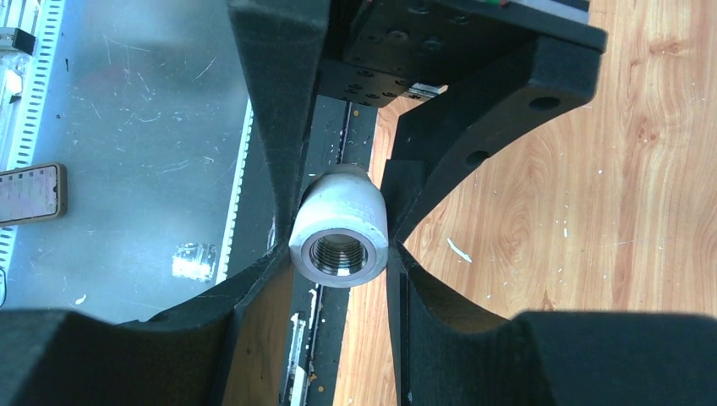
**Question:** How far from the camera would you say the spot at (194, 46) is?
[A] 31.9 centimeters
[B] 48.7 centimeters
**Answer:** [B] 48.7 centimeters

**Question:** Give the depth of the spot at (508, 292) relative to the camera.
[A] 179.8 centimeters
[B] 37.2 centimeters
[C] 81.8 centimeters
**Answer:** [B] 37.2 centimeters

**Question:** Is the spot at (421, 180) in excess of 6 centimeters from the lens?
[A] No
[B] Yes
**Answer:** [B] Yes

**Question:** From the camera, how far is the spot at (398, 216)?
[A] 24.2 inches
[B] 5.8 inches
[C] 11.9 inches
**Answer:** [B] 5.8 inches

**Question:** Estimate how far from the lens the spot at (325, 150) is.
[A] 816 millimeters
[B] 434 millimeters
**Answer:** [B] 434 millimeters

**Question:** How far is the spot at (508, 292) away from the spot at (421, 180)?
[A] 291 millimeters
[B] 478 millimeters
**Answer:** [A] 291 millimeters

